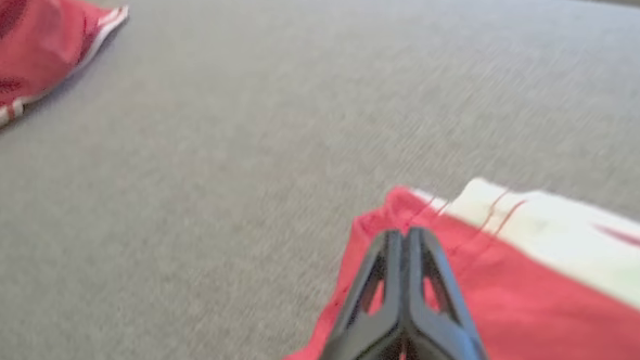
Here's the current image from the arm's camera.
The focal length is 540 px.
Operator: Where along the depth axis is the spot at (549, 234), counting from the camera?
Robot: Its depth is about 13.8 cm.
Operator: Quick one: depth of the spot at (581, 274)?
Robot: Somewhere near 12.8 cm.
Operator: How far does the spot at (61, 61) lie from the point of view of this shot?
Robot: 33.8 cm, roughly.
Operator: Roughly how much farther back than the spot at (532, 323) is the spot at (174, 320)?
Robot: by 7.2 cm
